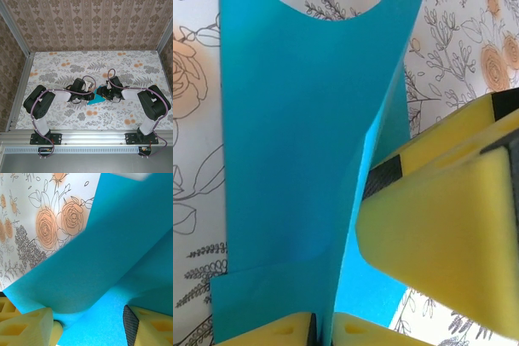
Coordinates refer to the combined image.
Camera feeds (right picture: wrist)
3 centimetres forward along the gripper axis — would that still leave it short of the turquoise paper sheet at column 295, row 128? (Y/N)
Y
